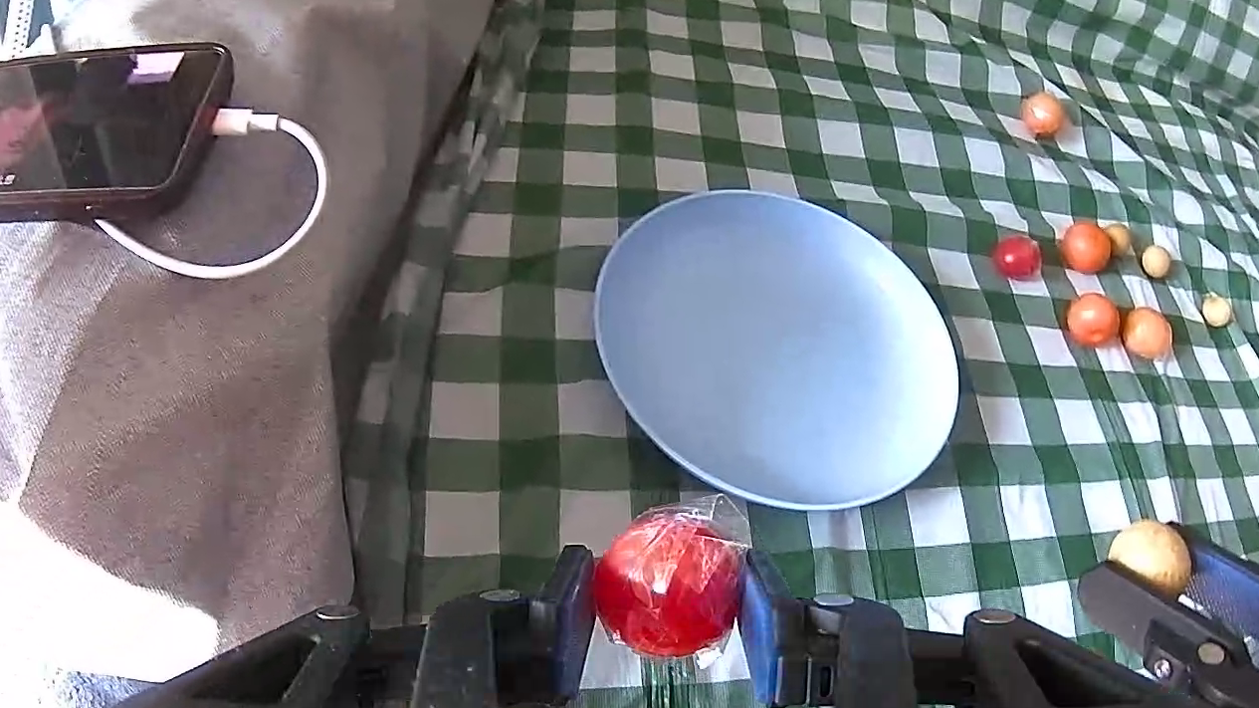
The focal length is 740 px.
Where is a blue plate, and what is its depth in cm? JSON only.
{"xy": [770, 344], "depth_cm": 38.7}
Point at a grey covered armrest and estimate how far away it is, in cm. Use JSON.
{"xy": [118, 478], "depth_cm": 16.6}
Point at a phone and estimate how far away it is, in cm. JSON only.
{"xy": [102, 132], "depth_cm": 18.0}
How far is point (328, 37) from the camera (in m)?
0.266
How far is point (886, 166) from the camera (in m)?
0.497
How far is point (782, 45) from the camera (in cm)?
54.4
